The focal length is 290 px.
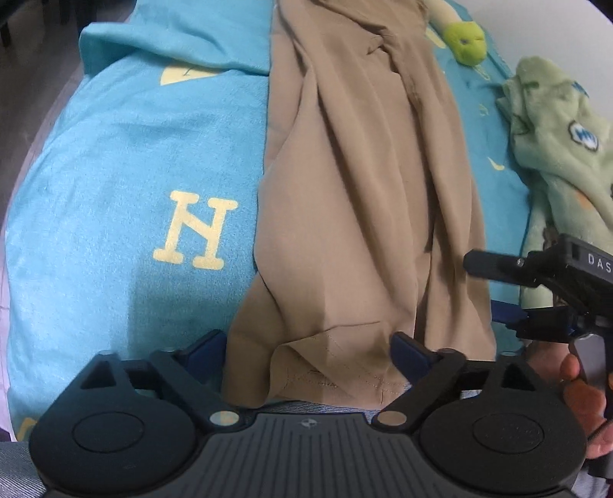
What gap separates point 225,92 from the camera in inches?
6.85

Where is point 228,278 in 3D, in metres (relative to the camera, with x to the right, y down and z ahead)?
(-0.045, 0.007, 0.159)

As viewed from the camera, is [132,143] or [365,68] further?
[365,68]

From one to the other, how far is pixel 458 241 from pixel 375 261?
0.082 meters

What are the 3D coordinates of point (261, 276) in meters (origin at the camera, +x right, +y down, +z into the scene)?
(-0.026, 0.006, 0.159)

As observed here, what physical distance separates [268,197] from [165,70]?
5.61 inches

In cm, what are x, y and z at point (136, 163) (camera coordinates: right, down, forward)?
(-10.6, -6.3, 14.7)

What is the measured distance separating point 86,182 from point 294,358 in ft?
0.549

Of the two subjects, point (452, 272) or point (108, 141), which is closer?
point (108, 141)

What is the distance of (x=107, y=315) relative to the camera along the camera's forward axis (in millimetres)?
132

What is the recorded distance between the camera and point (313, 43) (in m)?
0.206

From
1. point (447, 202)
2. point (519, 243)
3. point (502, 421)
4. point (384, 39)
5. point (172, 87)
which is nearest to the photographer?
point (502, 421)

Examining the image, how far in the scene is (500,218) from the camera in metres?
0.305

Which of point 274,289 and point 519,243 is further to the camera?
point 519,243

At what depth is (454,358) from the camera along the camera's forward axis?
9.0 cm

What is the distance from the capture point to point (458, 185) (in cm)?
22.4

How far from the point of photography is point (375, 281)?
0.581 feet

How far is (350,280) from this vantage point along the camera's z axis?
0.557ft

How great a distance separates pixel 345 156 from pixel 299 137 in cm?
3.3

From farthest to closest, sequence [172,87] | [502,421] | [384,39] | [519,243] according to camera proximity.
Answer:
1. [519,243]
2. [384,39]
3. [172,87]
4. [502,421]

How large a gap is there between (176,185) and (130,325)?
0.086 m

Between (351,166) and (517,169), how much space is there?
42.9cm

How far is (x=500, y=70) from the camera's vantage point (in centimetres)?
55.1
